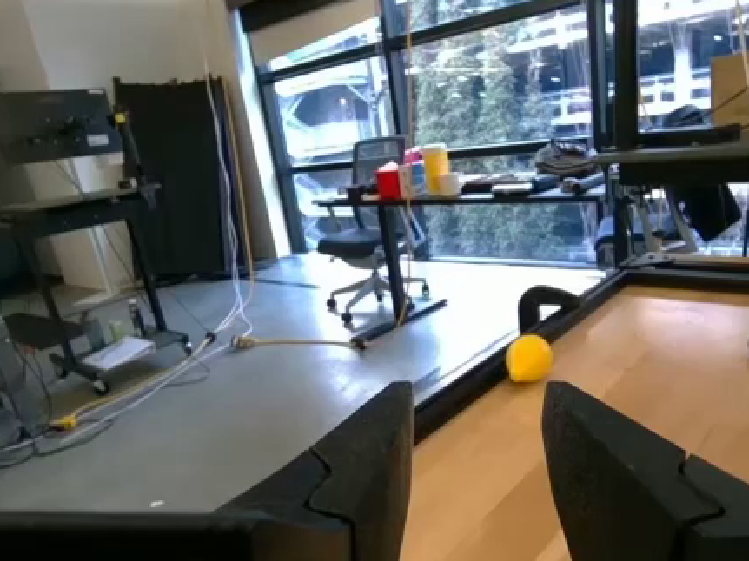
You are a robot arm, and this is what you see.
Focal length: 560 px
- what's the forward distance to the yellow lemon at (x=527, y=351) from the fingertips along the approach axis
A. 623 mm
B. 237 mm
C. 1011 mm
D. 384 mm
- D.
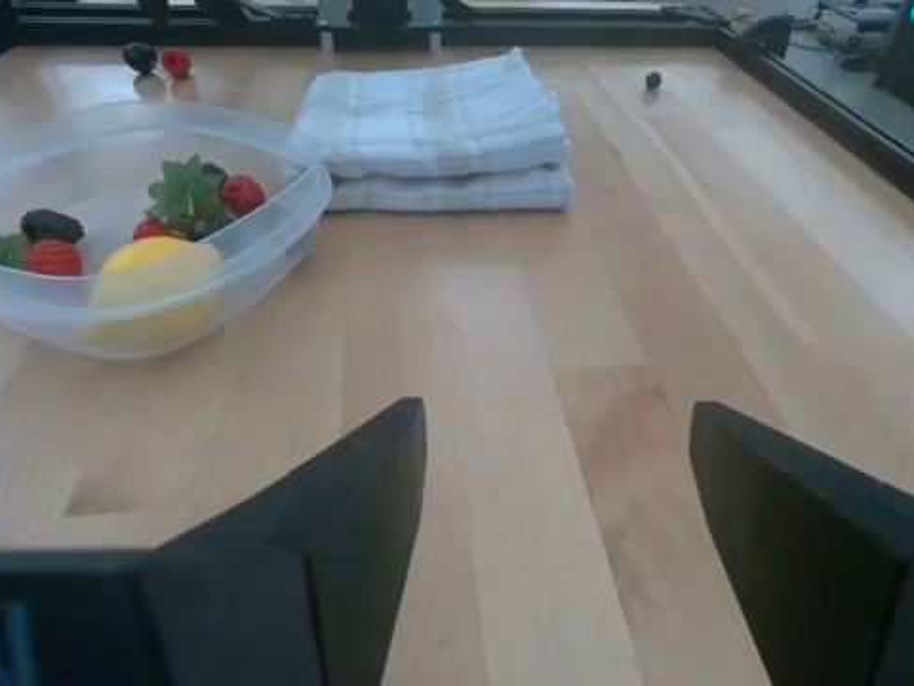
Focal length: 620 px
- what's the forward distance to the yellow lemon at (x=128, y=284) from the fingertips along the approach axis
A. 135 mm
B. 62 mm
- A.
